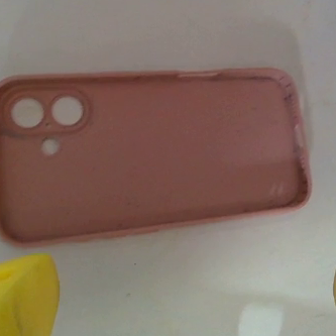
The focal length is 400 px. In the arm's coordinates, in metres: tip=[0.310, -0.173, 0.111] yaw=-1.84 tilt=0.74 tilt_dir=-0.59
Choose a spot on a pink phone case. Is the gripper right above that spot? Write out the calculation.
Pink phone case: at (148, 151)
Where the gripper would land: (138, 250)
Error right in the image ≈ 0.004 m
Error up in the image ≈ 0.046 m
Image right, in the arm's axes = (cos(yaw), sin(yaw)) = (cos(-1.84), sin(-1.84)) = (-0.266, -0.964)
Image up, in the arm's axes = (-sin(yaw), cos(yaw)) = (0.964, -0.266)
Move = error right * image right + error up * image up = 0.004 * (-0.266, -0.964) + 0.046 * (0.964, -0.266) = (0.043, -0.016) m
New position = tip + move = (0.310, -0.173) + (0.043, -0.016) = (0.353, -0.189) m
Length of the move = sqrt(0.043^2 + (-0.016)^2) = 0.046 m
Lined up (within 0.02 m)? 0.046 >= 0.02, so no
